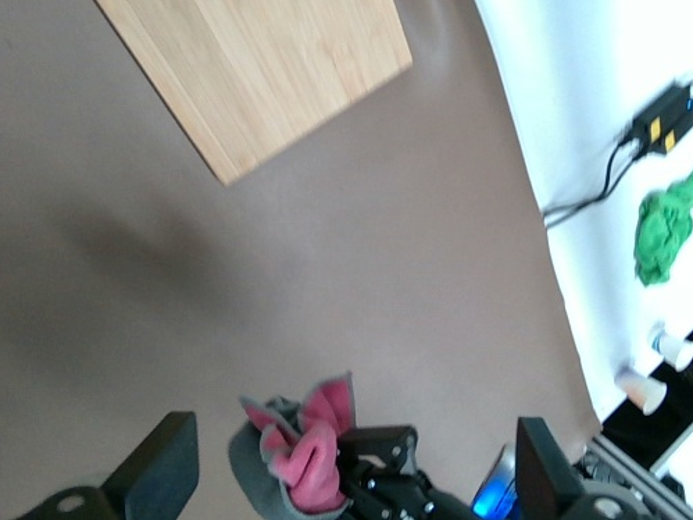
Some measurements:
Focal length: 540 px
Measured at the fingertips, my distance to the cutting board @ x=253, y=59 is 40.9 centimetres.
